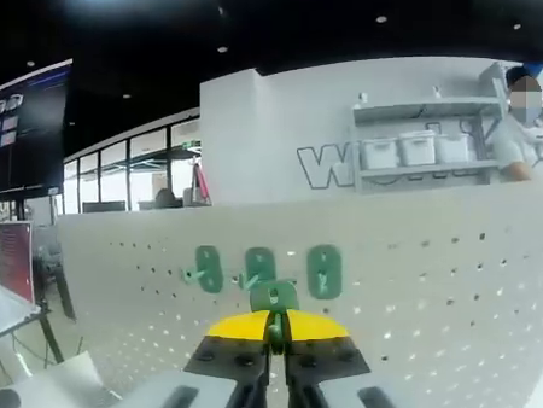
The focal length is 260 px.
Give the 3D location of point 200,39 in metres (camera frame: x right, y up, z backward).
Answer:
(-0.728, 1.669, -2.139)

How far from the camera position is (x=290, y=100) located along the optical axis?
2736 millimetres

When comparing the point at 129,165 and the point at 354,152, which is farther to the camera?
the point at 129,165

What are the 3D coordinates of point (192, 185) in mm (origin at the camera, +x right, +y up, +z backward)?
(-874, 202, -2734)

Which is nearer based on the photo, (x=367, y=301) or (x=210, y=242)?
(x=367, y=301)

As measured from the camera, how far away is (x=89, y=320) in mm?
319

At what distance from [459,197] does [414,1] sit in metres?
2.478

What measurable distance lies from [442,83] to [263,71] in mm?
2116

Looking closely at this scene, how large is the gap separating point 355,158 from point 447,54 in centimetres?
190.7

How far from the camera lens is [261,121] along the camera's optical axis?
8.889 ft

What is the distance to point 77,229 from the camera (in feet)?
0.994

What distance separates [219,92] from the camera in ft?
9.251

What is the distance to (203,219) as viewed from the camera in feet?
0.726

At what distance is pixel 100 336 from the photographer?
0.311 meters

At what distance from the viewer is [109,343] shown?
30.4cm

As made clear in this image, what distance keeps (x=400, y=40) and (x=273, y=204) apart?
9.362 ft

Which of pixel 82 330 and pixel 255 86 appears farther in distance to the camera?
pixel 255 86

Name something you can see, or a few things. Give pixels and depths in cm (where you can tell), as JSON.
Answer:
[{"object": "dark screen", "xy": [11, 130]}, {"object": "green hook assembly", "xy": [274, 295]}, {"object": "mouse", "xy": [5, 403]}, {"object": "plate", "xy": [439, 281], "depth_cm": 16.0}]
